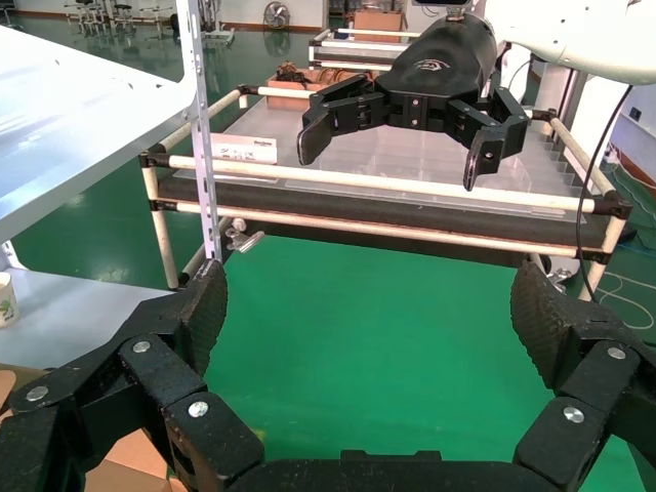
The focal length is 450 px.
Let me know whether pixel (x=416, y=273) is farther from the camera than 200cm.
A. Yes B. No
B.
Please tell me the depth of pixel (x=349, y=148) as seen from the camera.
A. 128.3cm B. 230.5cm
A.
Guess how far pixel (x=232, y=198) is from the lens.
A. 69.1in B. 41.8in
B.
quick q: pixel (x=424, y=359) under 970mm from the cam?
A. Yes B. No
A.
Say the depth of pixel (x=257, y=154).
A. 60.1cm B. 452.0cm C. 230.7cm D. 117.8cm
D.
